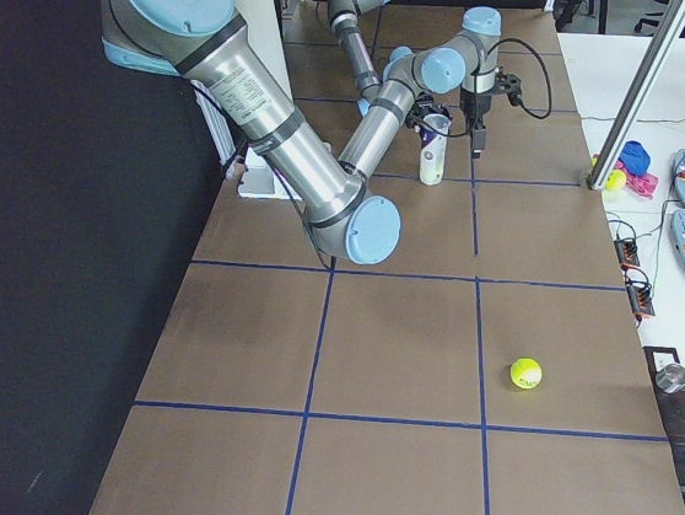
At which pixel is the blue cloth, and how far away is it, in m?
(634, 155), 1.671 m
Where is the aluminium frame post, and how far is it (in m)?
(669, 27), 1.030 m
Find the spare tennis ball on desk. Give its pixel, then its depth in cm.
(616, 180), 154.8 cm
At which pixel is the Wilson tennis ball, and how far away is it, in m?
(526, 373), 1.020 m
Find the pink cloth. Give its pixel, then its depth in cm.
(646, 184), 157.3 cm
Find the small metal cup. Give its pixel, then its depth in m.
(670, 377), 1.079 m
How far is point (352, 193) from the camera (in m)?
0.738
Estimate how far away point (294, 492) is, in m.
0.929
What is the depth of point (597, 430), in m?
1.001
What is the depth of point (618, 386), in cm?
105.9
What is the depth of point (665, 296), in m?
1.333
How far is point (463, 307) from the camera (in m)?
1.184
